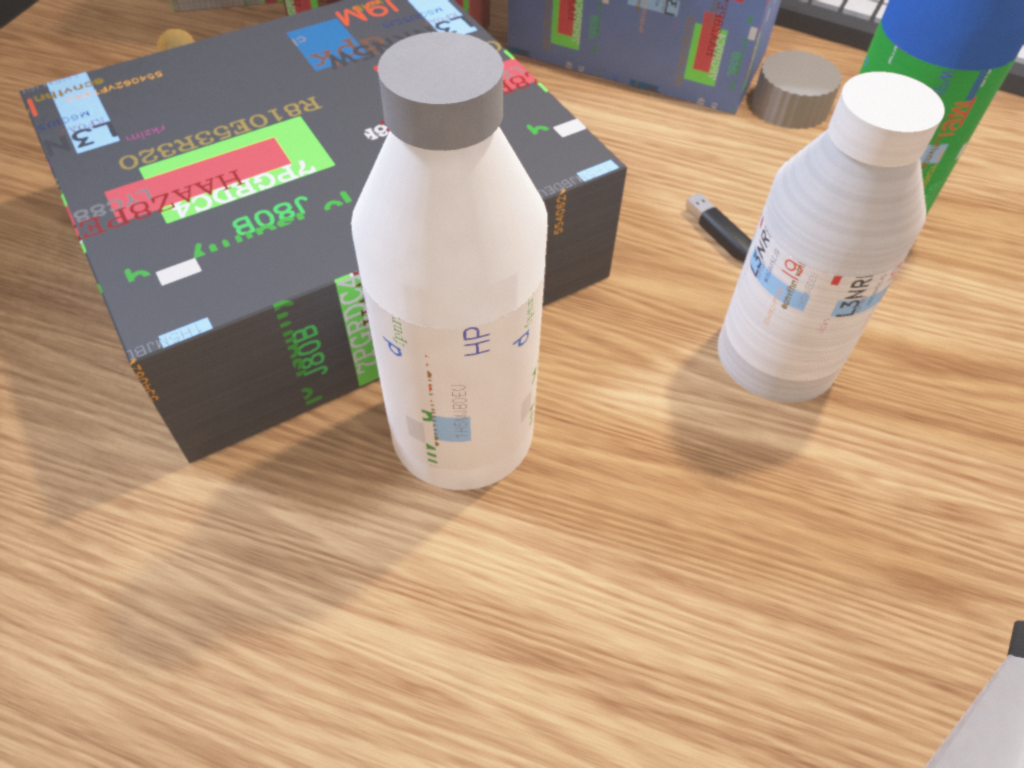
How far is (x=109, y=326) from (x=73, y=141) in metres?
0.077

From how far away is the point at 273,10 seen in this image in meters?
0.500

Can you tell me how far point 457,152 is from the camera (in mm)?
199

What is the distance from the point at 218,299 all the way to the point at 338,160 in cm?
8.0

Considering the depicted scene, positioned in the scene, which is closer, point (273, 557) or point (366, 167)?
point (273, 557)

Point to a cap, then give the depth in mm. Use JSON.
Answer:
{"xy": [796, 89], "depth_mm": 425}

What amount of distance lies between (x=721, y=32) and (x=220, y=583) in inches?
13.84

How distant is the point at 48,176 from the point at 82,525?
0.678 feet

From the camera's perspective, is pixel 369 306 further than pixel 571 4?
No

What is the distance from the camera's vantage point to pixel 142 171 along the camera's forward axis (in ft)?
1.026

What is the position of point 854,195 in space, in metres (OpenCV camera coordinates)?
(0.108, -0.060, 0.255)

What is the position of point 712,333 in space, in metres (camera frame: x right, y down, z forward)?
(0.088, -0.022, 0.353)

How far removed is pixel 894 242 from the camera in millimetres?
262

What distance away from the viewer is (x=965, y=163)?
0.424 m

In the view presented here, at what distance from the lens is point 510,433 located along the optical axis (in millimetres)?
286

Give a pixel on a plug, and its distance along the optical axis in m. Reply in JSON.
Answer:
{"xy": [719, 227], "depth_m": 0.379}

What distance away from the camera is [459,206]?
20.5 centimetres

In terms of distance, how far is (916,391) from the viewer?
0.336 meters

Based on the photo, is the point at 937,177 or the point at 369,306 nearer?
the point at 369,306
